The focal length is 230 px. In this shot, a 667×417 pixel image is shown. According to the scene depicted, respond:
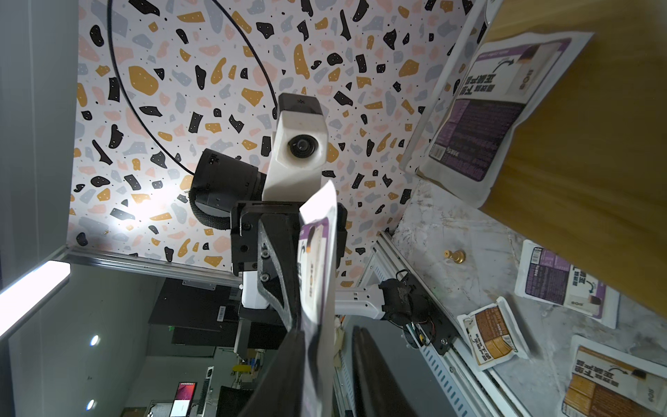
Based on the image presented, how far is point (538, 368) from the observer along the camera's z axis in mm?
380

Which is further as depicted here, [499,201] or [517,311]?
[517,311]

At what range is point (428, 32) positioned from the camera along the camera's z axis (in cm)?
65.2

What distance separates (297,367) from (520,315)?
51.5 centimetres

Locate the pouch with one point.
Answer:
(317, 260)

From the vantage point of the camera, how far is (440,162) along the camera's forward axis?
0.219 metres

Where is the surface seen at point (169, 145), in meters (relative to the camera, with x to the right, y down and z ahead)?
(-0.433, -0.157, 0.635)

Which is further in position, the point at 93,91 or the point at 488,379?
the point at 93,91

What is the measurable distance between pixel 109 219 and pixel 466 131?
882 millimetres

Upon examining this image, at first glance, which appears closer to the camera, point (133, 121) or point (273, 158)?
point (273, 158)

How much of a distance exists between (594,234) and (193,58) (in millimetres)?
745

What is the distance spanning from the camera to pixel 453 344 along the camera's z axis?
521mm

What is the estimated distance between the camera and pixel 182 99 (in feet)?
1.982

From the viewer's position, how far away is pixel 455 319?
53.1cm

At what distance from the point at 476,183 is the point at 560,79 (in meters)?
0.075

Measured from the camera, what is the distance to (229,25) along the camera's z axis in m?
0.564

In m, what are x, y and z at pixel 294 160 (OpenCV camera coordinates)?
(-0.027, -0.034, 0.183)

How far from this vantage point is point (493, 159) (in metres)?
0.167
